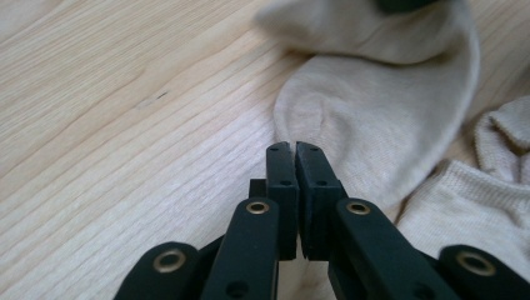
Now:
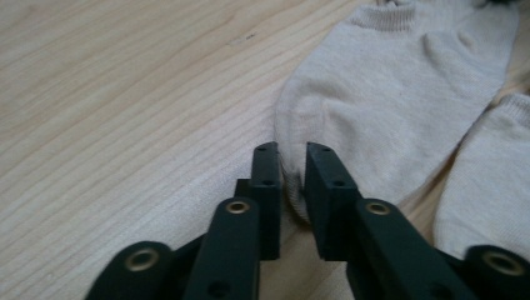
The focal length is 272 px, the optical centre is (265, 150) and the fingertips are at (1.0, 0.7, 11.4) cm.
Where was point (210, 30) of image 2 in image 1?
[116, 90]
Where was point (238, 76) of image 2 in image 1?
[143, 150]
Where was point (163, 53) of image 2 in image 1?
[57, 122]
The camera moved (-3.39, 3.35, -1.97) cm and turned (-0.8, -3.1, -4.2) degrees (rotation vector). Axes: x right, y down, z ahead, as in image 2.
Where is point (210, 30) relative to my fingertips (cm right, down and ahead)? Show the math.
Match in image 1: (116, 90)
Lens distortion: small
Corrected for the turn = (116, 90) rotated by (0.8, 3.1, 4.2) degrees = (139, 78)
Parallax in x = 139 - 210 = -71 px
Pixels from centre = 139 - 265 = -126 px
Depth = (focal length * move right - pixels from centre * move ahead) / parallax = (272 * (-3.39) - (-126) * (-1.97)) / (-71) = (-922.08 - 248.22) / (-71) = -1170.3 / (-71) = 16.5 cm
Right of the camera = (x - centre x) * depth / focal length = (210 - 265) * 16.5 / 272 = -3.3 cm
Down from the camera = (y - centre y) * depth / focal length = (30 - 150) * 16.5 / 272 = -7.3 cm
From the fingertips = (right, down, depth) - fingertips = (-3.3, -7.3, 16.5) - (1.0, 0.7, 11.4) = (-4.3, -8.0, 5.1) cm
Between the fingers? no
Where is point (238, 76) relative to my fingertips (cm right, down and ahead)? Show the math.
Match in image 1: (143, 150)
Lens distortion: small
Corrected for the turn = (143, 150) rotated by (0.8, 3.1, 4.2) degrees = (161, 138)
Parallax in x = 161 - 238 = -77 px
Pixels from centre = 161 - 265 = -104 px
Depth = (focal length * move right - pixels from centre * move ahead) / parallax = (272 * (-3.39) - (-104) * (-1.97)) / (-77) = (-922.08 - 204.88) / (-77) = -1126.96 / (-77) = 14.6 cm
Right of the camera = (x - centre x) * depth / focal length = (238 - 265) * 14.6 / 272 = -1.4 cm
Down from the camera = (y - centre y) * depth / focal length = (76 - 150) * 14.6 / 272 = -4.0 cm
From the fingertips = (right, down, depth) - fingertips = (-1.4, -4.0, 14.6) - (1.0, 0.7, 11.4) = (-2.4, -4.7, 3.2) cm
Between the fingers? no
